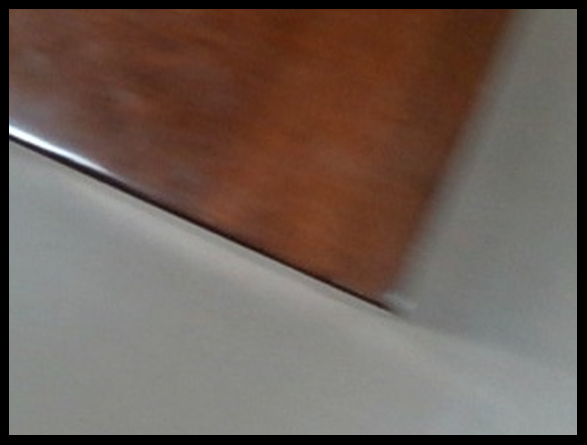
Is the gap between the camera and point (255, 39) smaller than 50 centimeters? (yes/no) Yes
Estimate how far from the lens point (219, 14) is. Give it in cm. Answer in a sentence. Seen from the camera, point (219, 14) lies at a depth of 39.1 centimeters.
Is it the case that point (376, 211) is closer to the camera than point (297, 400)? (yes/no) Yes
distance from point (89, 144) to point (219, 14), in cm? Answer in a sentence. Between point (89, 144) and point (219, 14), the distance is 8.8 centimeters.
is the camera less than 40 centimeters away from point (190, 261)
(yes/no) No
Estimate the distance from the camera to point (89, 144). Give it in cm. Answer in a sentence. From the lens, point (89, 144) is about 38.6 centimeters away.
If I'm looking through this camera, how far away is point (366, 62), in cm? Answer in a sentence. The photo places point (366, 62) at a depth of 38.7 centimeters.
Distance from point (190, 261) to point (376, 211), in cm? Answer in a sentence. The 3D distance between point (376, 211) and point (190, 261) comes to 24.1 centimeters.
